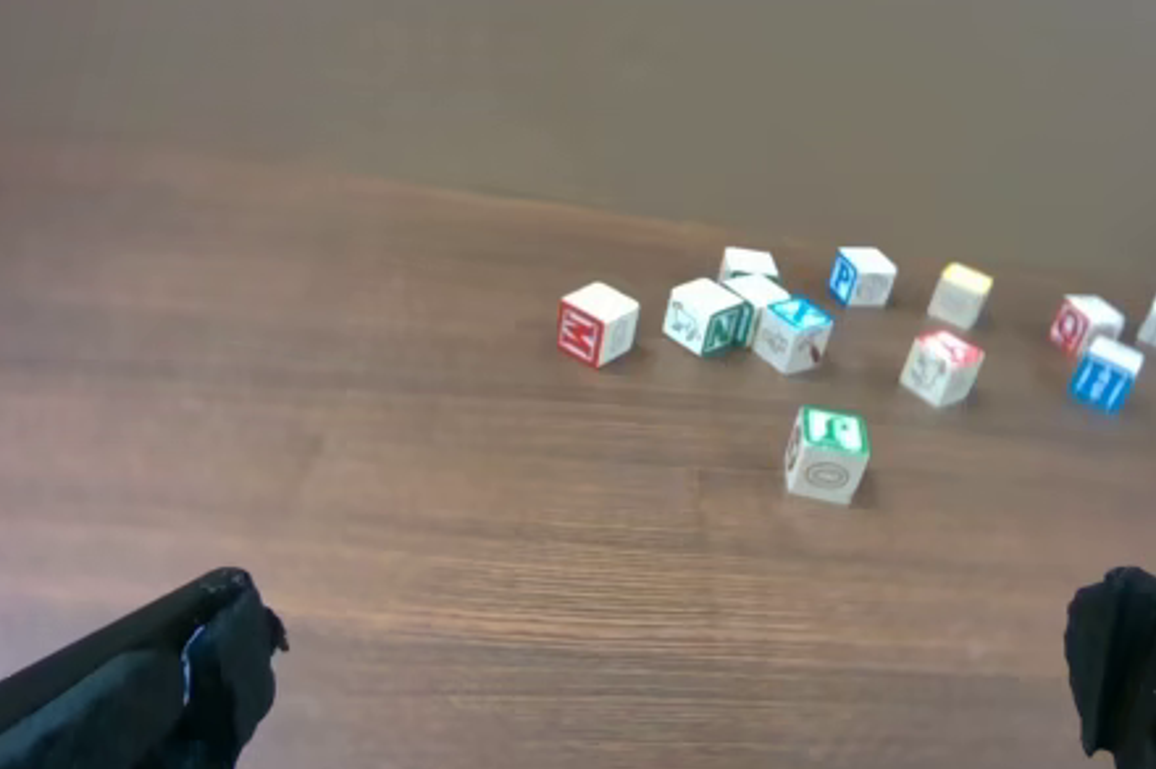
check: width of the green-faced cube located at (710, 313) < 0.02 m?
No
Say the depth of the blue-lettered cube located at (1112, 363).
0.499 m
